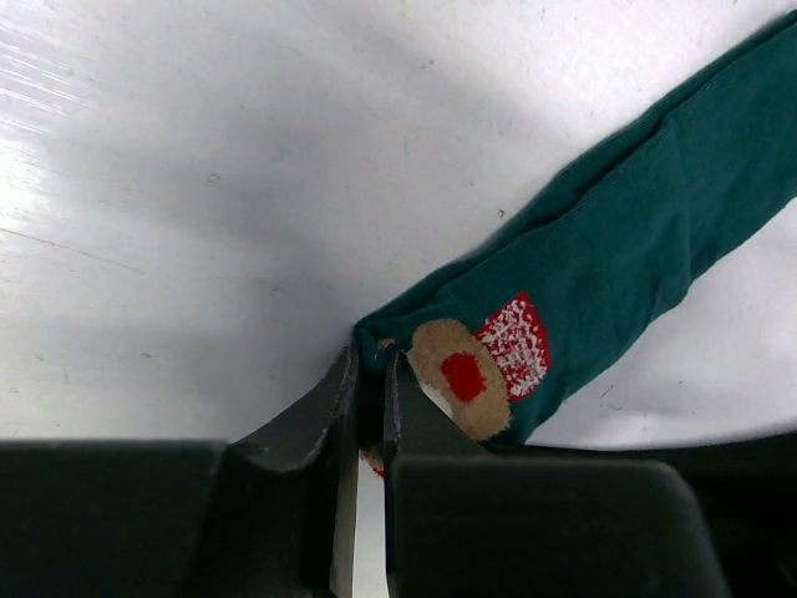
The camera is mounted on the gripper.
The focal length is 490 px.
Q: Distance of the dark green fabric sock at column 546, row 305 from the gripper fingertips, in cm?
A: 6
